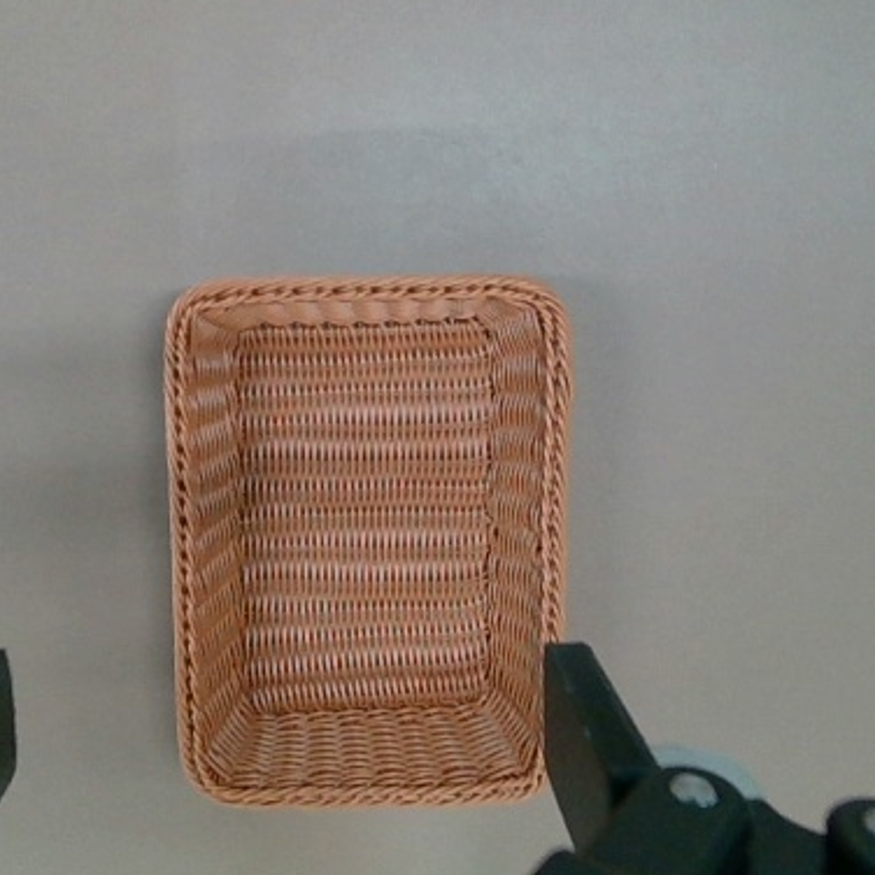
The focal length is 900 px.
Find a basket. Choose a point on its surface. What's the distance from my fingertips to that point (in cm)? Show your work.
Where the fingertips would meet: at (279, 661), depth ≈ 16.4 cm
Basket: at (198, 541), depth ≈ 56.8 cm
Ahead = object depth − fingertip depth = 56.8 − 16.4 = 40.4 cm
Right of the fingertips ≈ -7.7 cm
Down from the fingertips ≈ 7.1 cm
Total distance = √(ahead² + right² + down²) = √(40.4² + (-7.7)² + 7.1²) = 41.7 cm
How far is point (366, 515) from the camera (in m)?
0.606
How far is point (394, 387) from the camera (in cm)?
59.7
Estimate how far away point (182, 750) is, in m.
0.567
